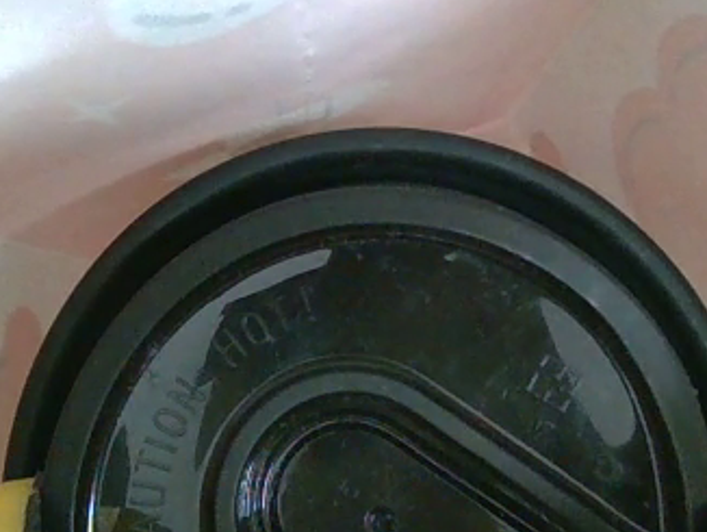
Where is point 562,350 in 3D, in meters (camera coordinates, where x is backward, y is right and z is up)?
(-0.094, 0.023, -0.009)

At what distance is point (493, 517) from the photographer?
9.1 centimetres

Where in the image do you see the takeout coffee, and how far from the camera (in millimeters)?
(371,439), 93 millimeters

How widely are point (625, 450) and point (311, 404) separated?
0.034 metres

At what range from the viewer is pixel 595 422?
0.093m

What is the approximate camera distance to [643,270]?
0.100 meters

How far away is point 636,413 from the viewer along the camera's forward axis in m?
0.093

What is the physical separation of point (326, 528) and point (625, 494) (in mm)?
32

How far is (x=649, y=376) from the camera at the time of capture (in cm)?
9.2

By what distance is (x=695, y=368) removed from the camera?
0.099 metres

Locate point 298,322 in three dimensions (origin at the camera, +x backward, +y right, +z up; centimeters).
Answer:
(-9.5, -0.6, -0.6)

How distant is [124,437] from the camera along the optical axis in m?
0.093

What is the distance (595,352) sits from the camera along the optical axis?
0.094 m

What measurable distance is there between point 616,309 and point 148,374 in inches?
2.04
